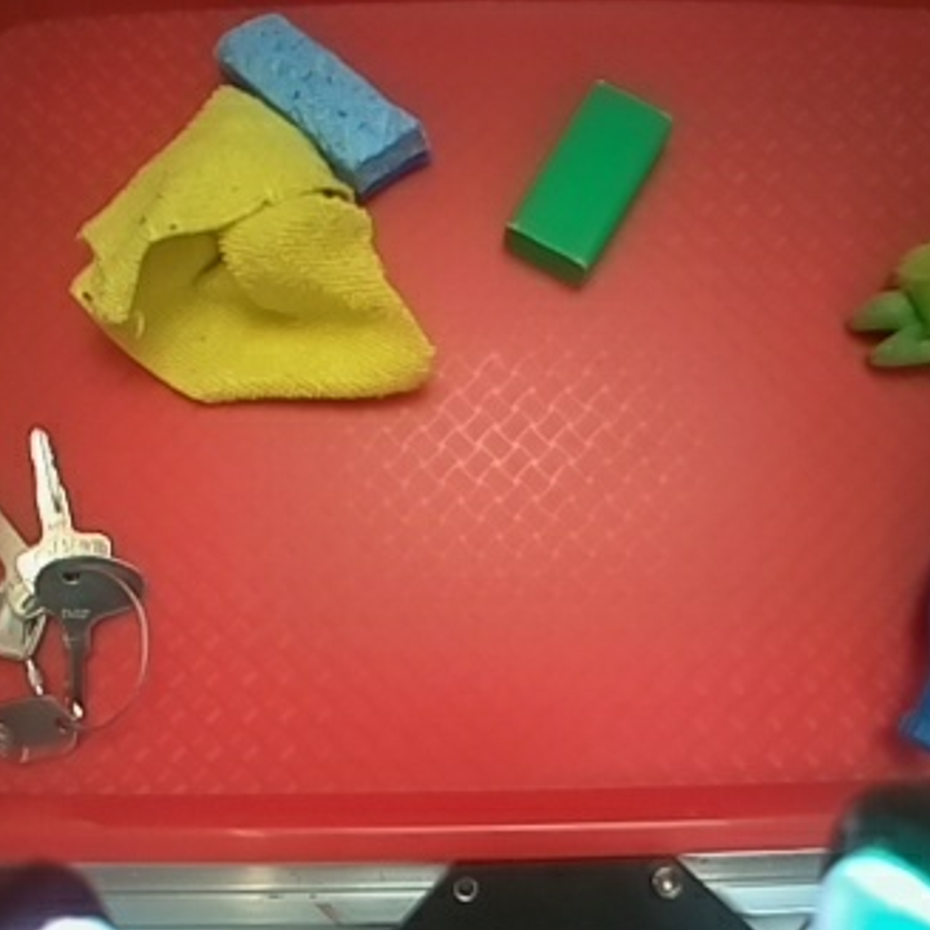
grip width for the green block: 3 centimeters
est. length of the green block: 7 centimeters
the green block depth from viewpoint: 29 centimeters
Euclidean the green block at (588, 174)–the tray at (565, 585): 13 centimeters
